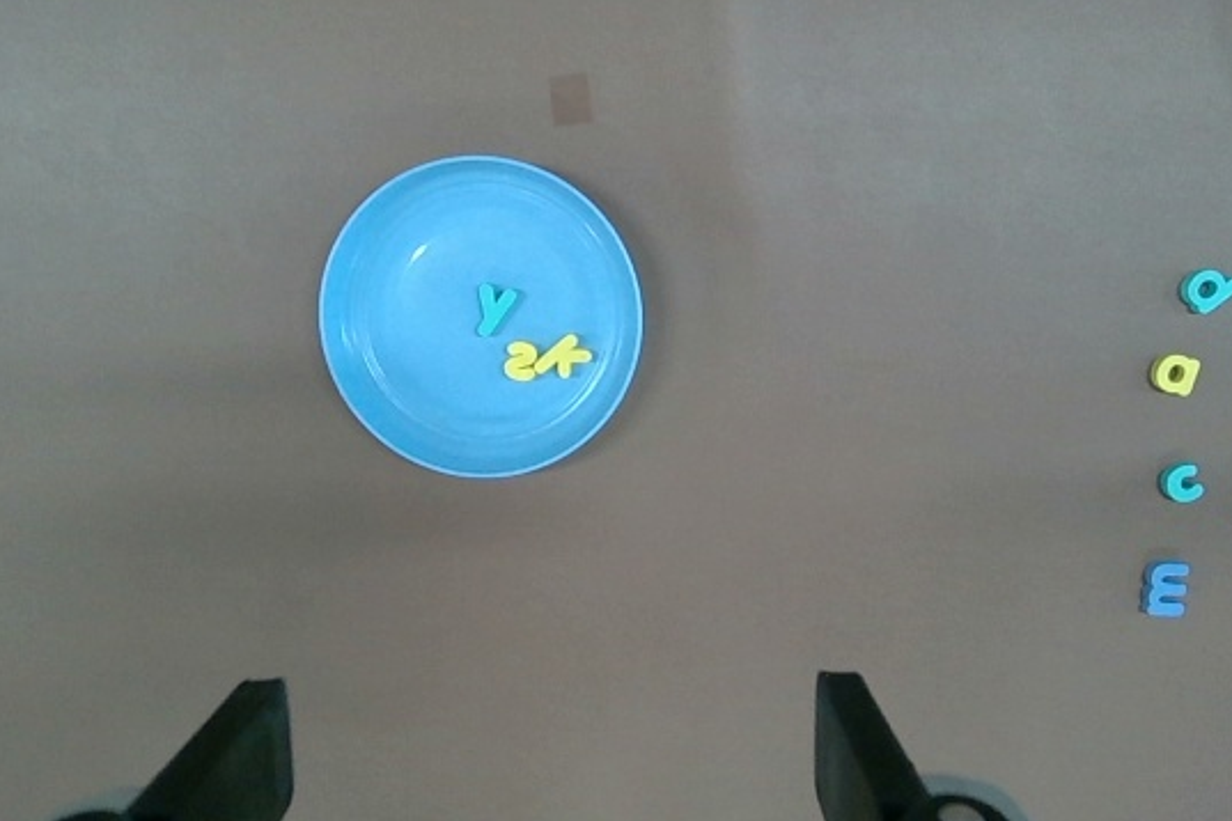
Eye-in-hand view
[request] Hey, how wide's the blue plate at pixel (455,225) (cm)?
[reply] 19.6 centimeters
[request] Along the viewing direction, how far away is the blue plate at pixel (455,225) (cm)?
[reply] 55.3 centimeters
